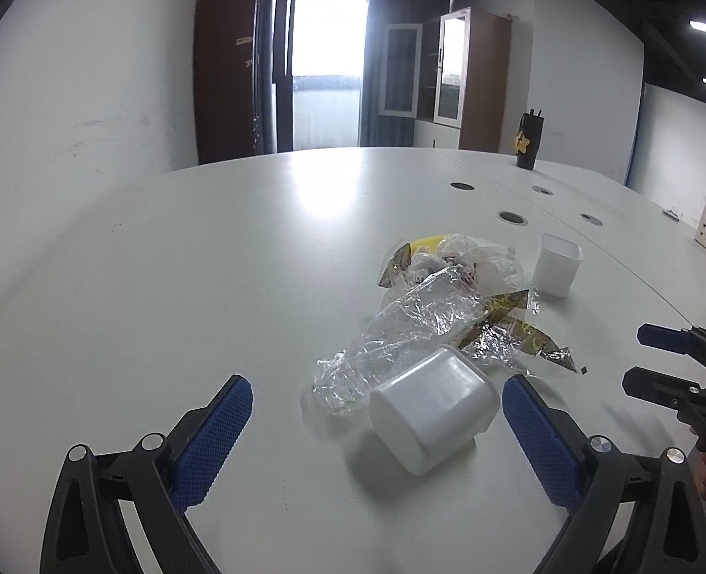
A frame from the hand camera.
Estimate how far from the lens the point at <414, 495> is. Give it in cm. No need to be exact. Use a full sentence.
The point at <414, 495> lies at roughly 16 cm from the camera.
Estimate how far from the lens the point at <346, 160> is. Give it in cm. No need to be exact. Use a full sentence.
The point at <346, 160> lies at roughly 87 cm from the camera.
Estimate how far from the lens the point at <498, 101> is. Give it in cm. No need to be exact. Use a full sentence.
The point at <498, 101> lies at roughly 202 cm from the camera.
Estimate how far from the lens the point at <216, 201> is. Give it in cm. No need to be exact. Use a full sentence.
The point at <216, 201> lies at roughly 60 cm from the camera.
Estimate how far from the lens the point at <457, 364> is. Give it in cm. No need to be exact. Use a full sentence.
The point at <457, 364> lies at roughly 18 cm from the camera.
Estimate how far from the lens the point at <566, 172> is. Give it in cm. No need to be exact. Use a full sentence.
The point at <566, 172> lies at roughly 107 cm from the camera.
